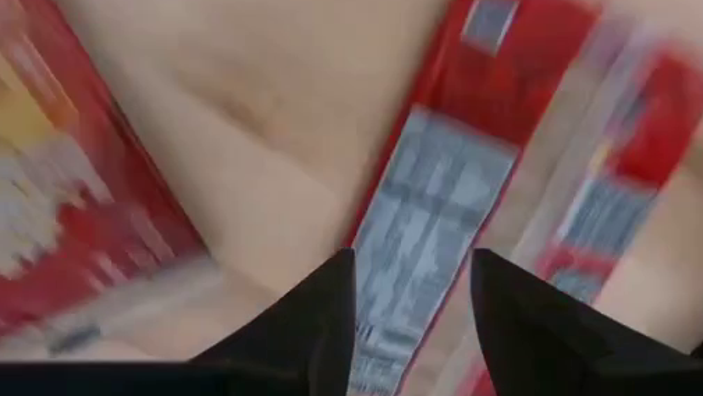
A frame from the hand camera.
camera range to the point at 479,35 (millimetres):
139
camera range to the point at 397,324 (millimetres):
179
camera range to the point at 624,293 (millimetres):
192
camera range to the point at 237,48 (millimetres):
131
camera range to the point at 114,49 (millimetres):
126
